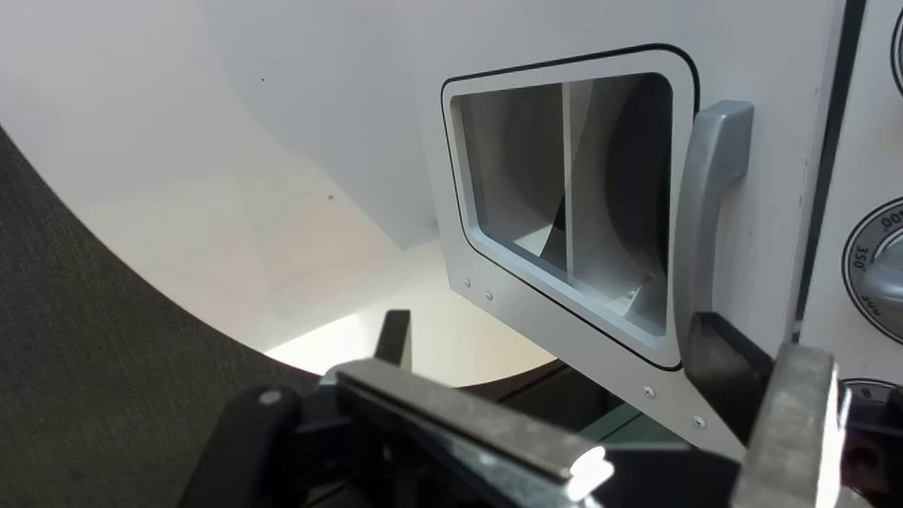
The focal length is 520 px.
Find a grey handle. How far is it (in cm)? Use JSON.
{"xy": [716, 163], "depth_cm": 19.4}
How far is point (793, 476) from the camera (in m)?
0.08
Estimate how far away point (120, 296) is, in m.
1.06
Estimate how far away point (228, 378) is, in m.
1.25
